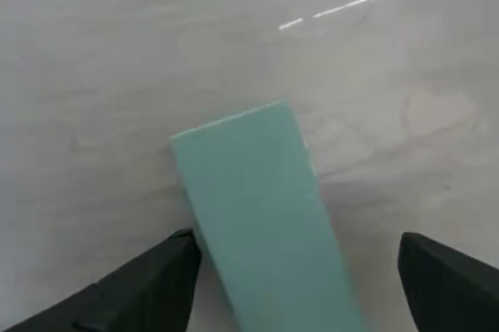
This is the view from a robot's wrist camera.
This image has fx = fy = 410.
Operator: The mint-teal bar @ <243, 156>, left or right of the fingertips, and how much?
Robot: 15 millimetres left, more or less.
